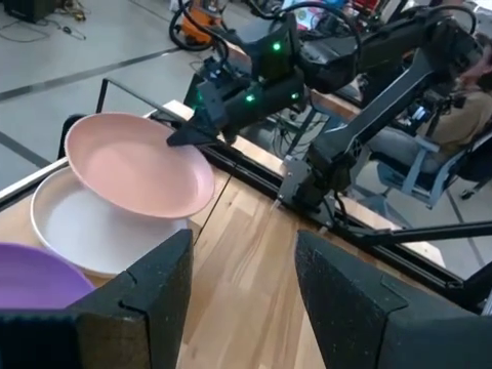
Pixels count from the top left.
Query: To line up with the cream-white plate at 100,236, should the gripper head left or head right?
Result: left
Query: Advancing 60 cm: do the gripper fingertips pass the cream-white plate at 100,236? (yes/no)
Result: Yes
